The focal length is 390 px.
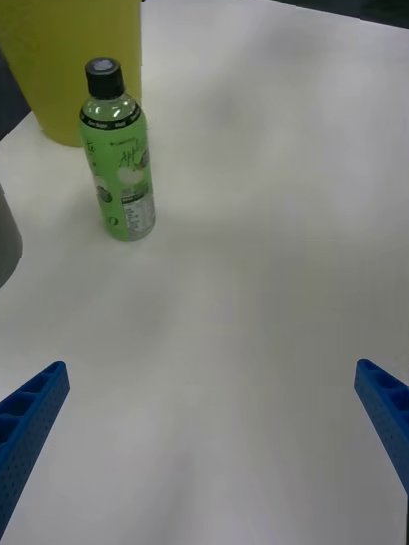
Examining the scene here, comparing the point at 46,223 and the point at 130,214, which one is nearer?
the point at 130,214

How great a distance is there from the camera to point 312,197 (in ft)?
1.76

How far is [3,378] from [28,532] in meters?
0.14

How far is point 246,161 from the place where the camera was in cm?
57.1

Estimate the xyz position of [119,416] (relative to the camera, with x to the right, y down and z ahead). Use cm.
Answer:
(-7.9, 13.5, 37.4)

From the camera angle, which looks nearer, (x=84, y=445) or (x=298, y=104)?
(x=84, y=445)

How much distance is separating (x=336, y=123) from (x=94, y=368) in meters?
0.53

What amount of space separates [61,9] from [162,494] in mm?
480

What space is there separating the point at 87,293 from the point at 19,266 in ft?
0.30

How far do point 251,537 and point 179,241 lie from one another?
1.019 ft

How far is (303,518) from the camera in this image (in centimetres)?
33.4

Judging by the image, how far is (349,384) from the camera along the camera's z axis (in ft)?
1.30

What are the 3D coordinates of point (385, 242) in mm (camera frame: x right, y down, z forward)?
(234, -39, 499)

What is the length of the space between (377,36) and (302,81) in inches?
10.47

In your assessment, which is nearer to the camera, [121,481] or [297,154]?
[121,481]

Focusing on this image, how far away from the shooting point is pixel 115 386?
38.9cm

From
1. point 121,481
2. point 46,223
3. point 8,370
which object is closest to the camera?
point 121,481

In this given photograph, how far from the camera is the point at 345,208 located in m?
0.53

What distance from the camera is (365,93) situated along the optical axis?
0.68m

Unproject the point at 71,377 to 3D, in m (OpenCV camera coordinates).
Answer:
(-0.131, 0.103, 0.392)

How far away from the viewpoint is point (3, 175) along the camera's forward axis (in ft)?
1.76

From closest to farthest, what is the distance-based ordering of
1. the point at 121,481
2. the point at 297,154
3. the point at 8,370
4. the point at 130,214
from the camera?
1. the point at 121,481
2. the point at 8,370
3. the point at 130,214
4. the point at 297,154

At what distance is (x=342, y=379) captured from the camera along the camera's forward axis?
399 millimetres
